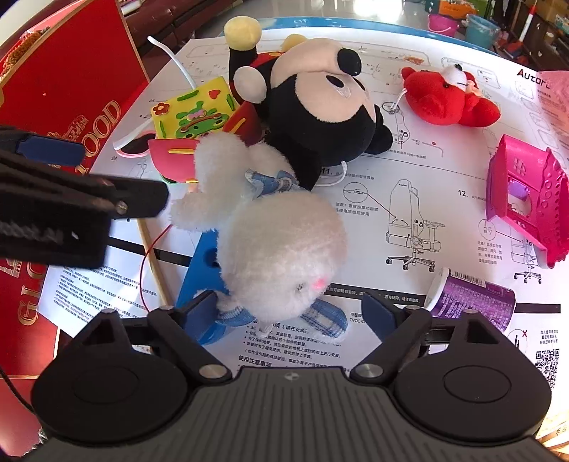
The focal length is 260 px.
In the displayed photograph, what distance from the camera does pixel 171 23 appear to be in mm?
1027

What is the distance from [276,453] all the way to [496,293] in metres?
0.175

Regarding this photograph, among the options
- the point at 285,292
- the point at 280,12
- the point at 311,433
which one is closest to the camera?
the point at 311,433

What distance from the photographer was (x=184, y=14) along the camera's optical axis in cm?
107.1

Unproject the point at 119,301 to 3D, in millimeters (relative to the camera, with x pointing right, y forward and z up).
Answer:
(-159, 201, -65)

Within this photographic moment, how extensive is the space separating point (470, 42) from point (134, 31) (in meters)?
1.914

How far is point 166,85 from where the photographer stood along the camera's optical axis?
0.332m

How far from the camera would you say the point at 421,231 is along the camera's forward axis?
0.203 metres

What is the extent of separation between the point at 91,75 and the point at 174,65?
16.7 centimetres

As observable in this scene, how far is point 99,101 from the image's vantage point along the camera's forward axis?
0.259m

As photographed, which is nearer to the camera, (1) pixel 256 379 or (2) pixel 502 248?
(1) pixel 256 379

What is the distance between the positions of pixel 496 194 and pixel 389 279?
5.11 inches

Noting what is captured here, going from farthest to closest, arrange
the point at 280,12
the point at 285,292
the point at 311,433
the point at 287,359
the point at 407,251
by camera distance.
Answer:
the point at 280,12 → the point at 407,251 → the point at 287,359 → the point at 285,292 → the point at 311,433

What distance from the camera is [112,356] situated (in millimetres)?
52

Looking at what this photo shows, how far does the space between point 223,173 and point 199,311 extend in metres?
0.079

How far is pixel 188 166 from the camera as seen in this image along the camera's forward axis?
19.4 cm

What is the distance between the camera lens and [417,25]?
4.357ft

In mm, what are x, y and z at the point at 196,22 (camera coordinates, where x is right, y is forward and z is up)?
(-601, 1205, 1301)

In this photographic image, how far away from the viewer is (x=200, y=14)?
1.201 meters

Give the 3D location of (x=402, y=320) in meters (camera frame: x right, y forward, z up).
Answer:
(0.041, 0.089, -0.033)

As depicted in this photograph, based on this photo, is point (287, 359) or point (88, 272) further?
point (88, 272)

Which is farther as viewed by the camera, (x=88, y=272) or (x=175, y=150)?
(x=88, y=272)

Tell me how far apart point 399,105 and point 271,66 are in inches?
6.35
